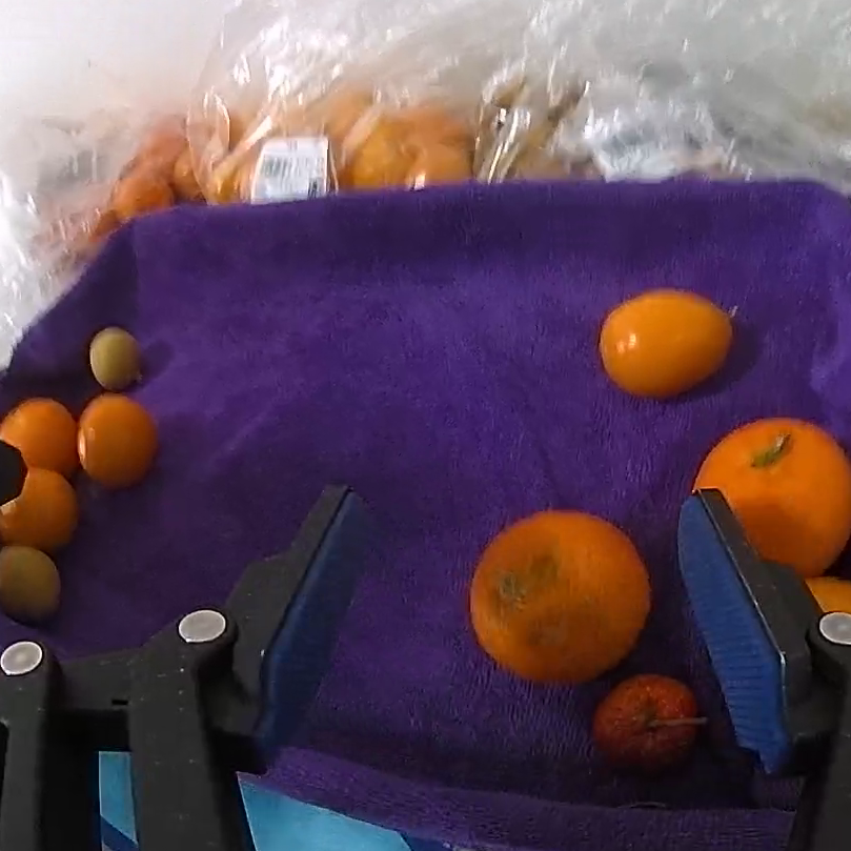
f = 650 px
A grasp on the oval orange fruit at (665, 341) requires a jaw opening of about 4.0 cm.
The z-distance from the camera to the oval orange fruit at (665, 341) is 18.5 cm.
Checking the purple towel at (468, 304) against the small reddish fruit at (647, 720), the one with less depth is the small reddish fruit.
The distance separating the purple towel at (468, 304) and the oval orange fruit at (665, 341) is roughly 8.6 cm.
